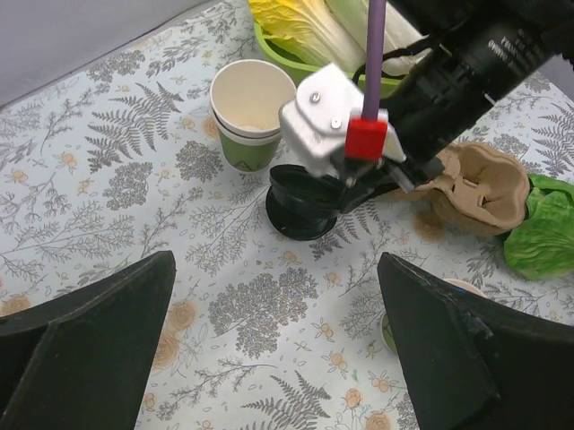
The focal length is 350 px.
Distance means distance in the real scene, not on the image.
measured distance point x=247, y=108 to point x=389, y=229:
9.4in.
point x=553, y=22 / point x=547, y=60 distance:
1.3in.
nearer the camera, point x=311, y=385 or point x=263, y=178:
Point x=311, y=385.
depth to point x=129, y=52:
19.7in.
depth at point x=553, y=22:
7.1in.
